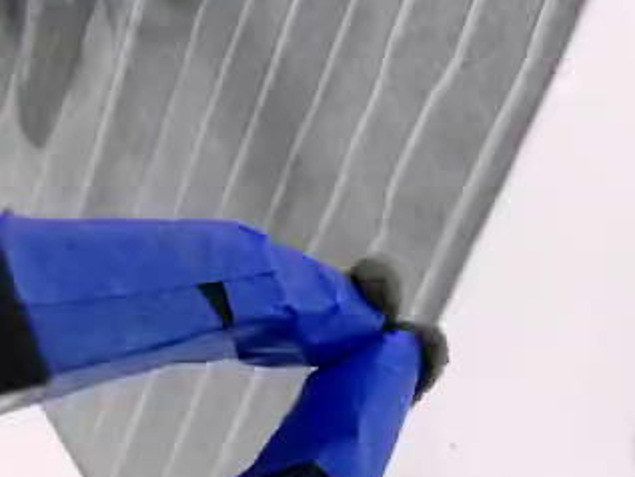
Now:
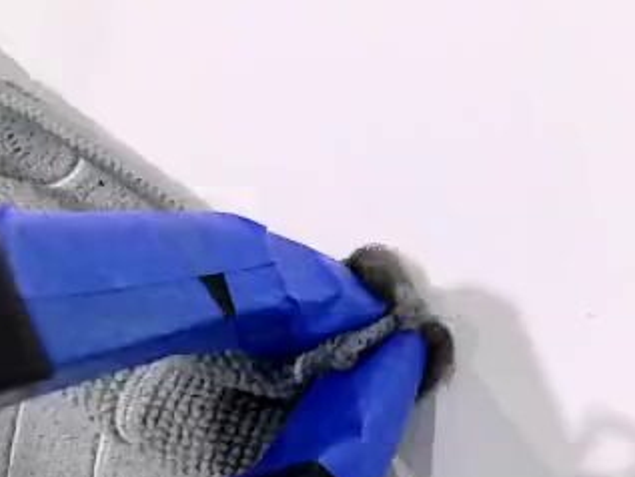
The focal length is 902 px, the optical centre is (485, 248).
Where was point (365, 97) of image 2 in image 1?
[624, 59]
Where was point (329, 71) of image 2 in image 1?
[606, 41]
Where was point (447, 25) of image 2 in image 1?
out of view
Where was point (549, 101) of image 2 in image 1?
out of view
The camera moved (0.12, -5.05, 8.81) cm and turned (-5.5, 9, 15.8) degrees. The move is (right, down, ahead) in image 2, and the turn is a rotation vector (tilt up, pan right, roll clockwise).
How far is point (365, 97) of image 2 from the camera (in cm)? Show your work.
In image 1: (624, 59)
Lens distortion: small
With the camera's turn undone = (624, 59) rotated by (5.5, -9, -15.8) degrees = (415, -43)
Parallax in y = -43 - 97 = -140 px
Pixels from centre = -43 - 248 = -291 px
Depth = (focal length * move down - pixels from centre * move ahead) / parallax = (902 * (-5.05) - (-291) * 8.81) / (-140) = (-4555.1 - (-2563.71)) / (-140) = -1991.39 / (-140) = 14.2 cm
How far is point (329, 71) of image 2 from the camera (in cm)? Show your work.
In image 1: (606, 41)
Lens distortion: small
With the camera's turn undone = (606, 41) rotated by (5.5, -9, -15.8) degrees = (392, -57)
Parallax in y = -57 - 71 = -128 px
Pixels from centre = -57 - 248 = -305 px
Depth = (focal length * move down - pixels from centre * move ahead) / parallax = (902 * (-5.05) - (-305) * 8.81) / (-128) = (-4555.1 - (-2687.05)) / (-128) = -1868.05 / (-128) = 14.6 cm
